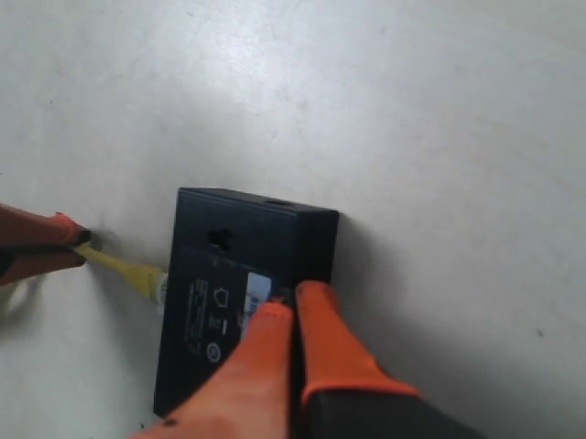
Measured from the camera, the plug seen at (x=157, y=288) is 6.9 inches away.
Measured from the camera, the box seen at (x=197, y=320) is 5.5 inches away.
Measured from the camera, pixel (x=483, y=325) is 4.8 inches away.
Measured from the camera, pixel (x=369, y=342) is 5.6 inches away.
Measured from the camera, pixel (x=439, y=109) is 5.2 inches away.
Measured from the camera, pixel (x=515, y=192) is 4.7 inches away.
